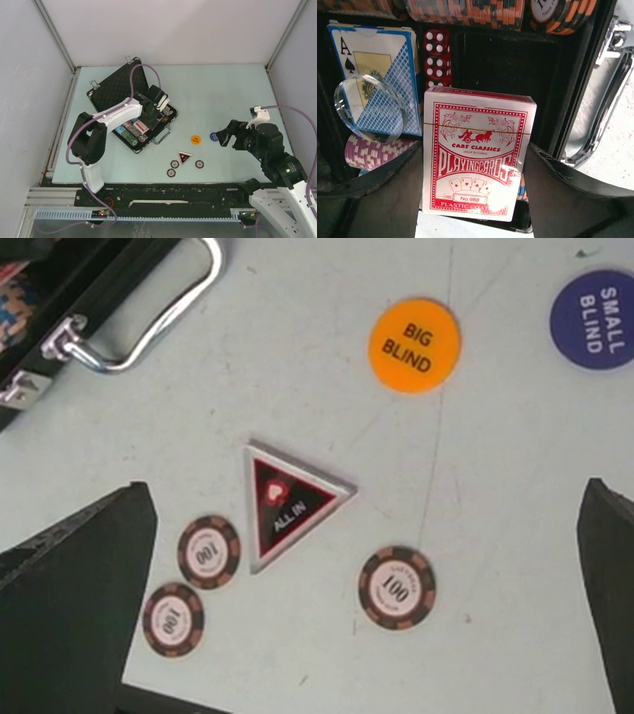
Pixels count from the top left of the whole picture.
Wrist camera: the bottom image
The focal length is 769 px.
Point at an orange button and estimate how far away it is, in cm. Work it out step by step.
Pixel: (412, 345)
Opposite edges: (415, 299), (415, 393)
Apparent size = 393 - 299 = 94 px
Real size ≈ 4.9 cm
Distance = focal length * real size / apparent size = 769 * 4.9 / 94 = 40.1 cm
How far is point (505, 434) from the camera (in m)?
0.369
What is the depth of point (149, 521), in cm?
14.8
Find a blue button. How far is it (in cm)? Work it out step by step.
Pixel: (601, 318)
Opposite edges: (602, 269), (602, 370)
Apparent size = 370 - 269 = 101 px
Real size ≈ 4.8 cm
Distance = focal length * real size / apparent size = 769 * 4.8 / 101 = 36.5 cm
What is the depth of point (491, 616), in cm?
35.8
